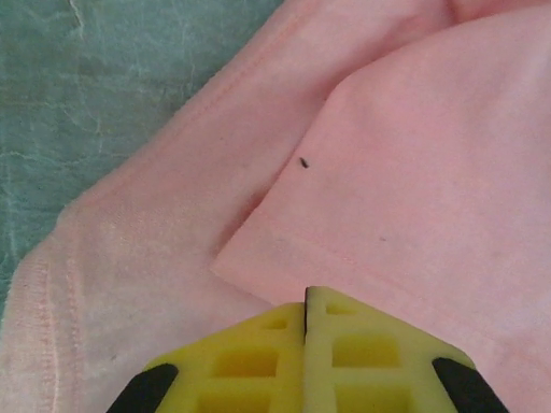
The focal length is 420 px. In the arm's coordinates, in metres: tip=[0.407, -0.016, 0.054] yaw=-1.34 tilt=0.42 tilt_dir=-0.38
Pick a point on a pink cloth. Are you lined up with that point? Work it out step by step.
Pink cloth: pixel (469, 197)
Spot straight below the gripper: (278, 259)
Offset right in the picture ~ 0.063 m
Offset up in the picture ~ 0.016 m
Picture right, in the arm's axes = (cos(yaw), sin(yaw)) = (cos(-1.34), sin(-1.34)) = (0.229, -0.973)
Picture up, in the arm's axes = (-sin(yaw), cos(yaw)) = (0.973, 0.229)
Move = offset right * picture right + offset up * picture up = 0.063 * (0.229, -0.973) + 0.016 * (0.973, 0.229) = (0.030, -0.058) m
Goal = tip + move = (0.407, -0.016) + (0.030, -0.058) = (0.437, -0.074) m
Distance to move = sqrt(0.030**2 + (-0.058)**2) = 0.065 m
Lined up (within 0.02 m)? 0.065 >= 0.02, so no
